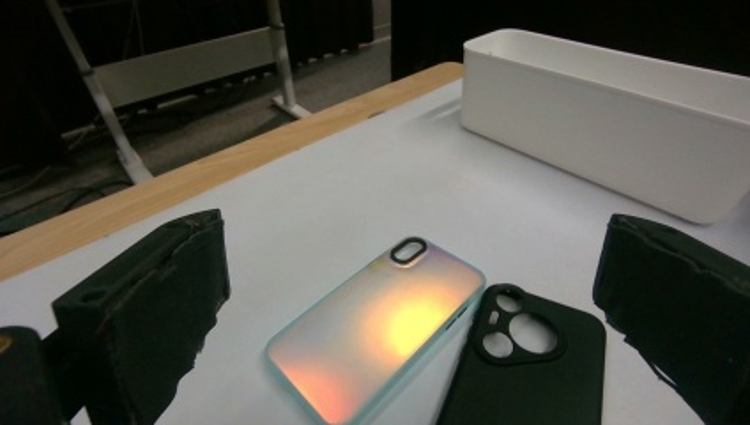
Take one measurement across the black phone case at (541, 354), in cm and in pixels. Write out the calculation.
Physical size ≈ 8.3 cm
Endpoints: (460, 354), (604, 354)
Size in the image = 604 - 460 = 144 px
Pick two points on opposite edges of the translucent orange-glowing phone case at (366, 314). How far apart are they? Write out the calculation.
Physical size ≈ 7.0 cm
Endpoints: (339, 287), (413, 361)
Size in the image = sqrt((413 - 339)^2 + (361 - 287)^2) = 105 px
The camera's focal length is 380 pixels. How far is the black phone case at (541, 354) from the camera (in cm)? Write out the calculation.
Distance from the camera = focal length * physical size / size in the image = 380 * 8.3 / 144 = 21.9 cm
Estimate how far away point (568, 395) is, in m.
0.204
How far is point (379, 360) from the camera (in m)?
0.225
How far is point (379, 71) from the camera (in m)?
2.309
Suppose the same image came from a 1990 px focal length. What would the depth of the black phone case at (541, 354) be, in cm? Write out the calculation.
Distance from the camera = focal length * physical size / size in the image = 1990 * 8.3 / 144 = 114.7 cm
